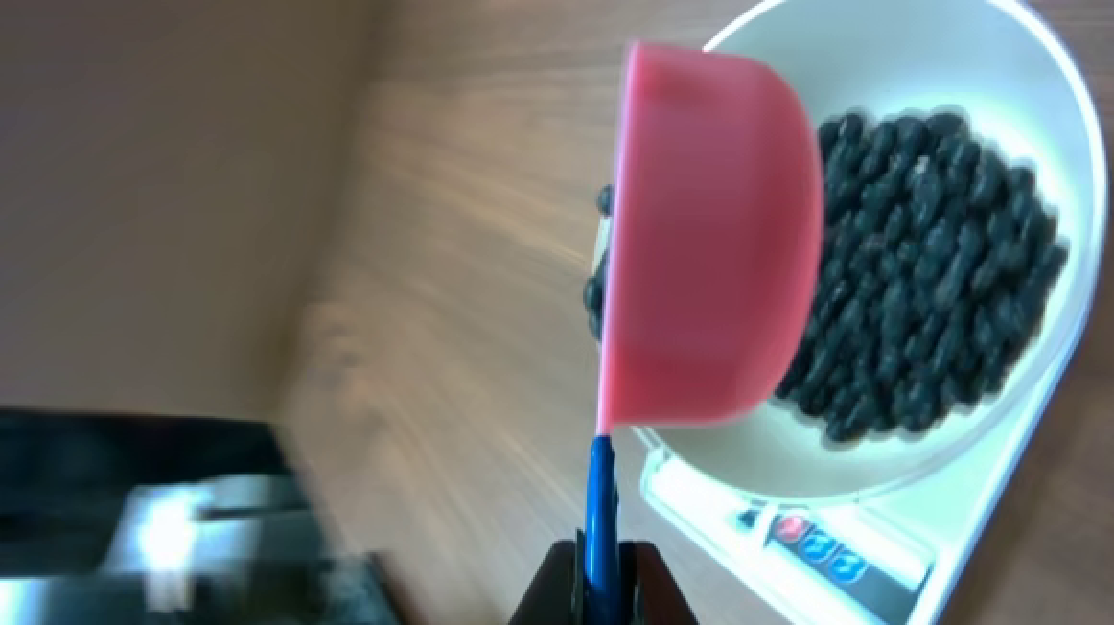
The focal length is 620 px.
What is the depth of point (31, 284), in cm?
69.3
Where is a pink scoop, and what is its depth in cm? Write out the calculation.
Pixel: (718, 200)
Endpoints: (612, 237), (818, 255)
Apparent size = √((818 - 612)² + (255 - 237)²) = 207 px
Real size ≈ 3.6 cm
Distance = focal length × real size / apparent size = 620 × 3.6 / 207 = 10.8 cm
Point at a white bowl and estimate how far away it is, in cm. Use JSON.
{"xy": [875, 56], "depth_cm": 20.9}
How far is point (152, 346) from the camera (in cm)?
78.4
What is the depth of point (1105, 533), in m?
0.209
